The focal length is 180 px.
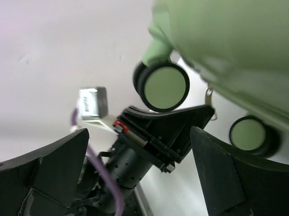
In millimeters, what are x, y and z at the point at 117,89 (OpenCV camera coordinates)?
(-100, -72, 642)

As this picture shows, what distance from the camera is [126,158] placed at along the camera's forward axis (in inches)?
9.15

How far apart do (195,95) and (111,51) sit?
31.6cm

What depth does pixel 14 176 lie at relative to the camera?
2.64 inches

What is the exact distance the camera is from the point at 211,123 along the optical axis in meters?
0.376

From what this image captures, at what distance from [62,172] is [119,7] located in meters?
0.569

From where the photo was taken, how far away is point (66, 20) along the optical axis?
1.713 feet

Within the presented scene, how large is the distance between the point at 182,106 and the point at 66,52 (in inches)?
15.40

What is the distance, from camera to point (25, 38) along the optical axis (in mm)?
507

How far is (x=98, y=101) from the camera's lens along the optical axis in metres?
0.229

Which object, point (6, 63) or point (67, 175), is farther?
point (6, 63)

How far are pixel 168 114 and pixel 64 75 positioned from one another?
0.467 m

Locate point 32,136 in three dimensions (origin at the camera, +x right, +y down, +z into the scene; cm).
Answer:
(-39.2, 9.5, 61.6)

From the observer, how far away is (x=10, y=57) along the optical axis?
1.682 ft

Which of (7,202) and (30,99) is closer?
(7,202)

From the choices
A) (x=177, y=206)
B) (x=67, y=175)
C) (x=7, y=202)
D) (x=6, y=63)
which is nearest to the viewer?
(x=7, y=202)

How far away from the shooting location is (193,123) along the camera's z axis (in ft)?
0.764
